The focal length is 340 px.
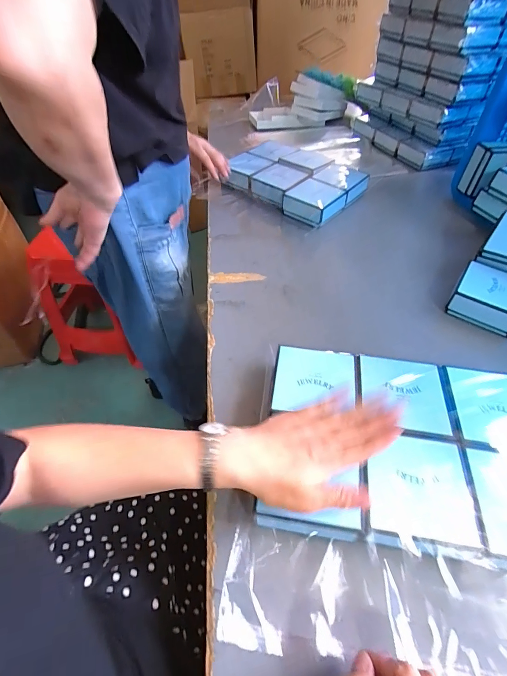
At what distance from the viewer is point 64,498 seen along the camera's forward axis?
0.964 ft

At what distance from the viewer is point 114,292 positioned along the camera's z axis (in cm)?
70.0

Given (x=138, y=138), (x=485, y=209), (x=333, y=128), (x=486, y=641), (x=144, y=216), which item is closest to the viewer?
(x=486, y=641)

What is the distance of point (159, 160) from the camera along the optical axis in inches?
20.94

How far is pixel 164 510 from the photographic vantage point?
52.0 centimetres

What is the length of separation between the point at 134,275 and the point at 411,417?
1.673 feet

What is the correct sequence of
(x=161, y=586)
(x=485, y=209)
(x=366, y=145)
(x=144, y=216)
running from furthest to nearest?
1. (x=366, y=145)
2. (x=485, y=209)
3. (x=144, y=216)
4. (x=161, y=586)

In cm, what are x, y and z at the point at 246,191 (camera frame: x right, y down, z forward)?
(-1.7, -35.0, 80.6)

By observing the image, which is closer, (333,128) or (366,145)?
(366,145)

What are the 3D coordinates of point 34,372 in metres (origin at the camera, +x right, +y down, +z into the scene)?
(-0.913, 0.142, 1.426)

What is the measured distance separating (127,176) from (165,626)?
22.38 inches

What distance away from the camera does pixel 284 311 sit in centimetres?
59.9

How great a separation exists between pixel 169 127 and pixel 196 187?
0.277 meters

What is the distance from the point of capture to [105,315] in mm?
1530

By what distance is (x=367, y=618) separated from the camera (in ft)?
0.994

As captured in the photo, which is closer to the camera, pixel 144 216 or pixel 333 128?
pixel 144 216

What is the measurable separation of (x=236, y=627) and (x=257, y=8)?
2370mm

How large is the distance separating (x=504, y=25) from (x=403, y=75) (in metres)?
0.229

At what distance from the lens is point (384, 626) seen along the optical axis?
0.975 ft

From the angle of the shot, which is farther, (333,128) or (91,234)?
(333,128)

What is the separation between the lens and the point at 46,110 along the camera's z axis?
0.275 metres

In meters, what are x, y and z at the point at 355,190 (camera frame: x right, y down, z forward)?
(0.235, -0.338, 0.773)

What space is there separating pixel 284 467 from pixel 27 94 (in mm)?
359
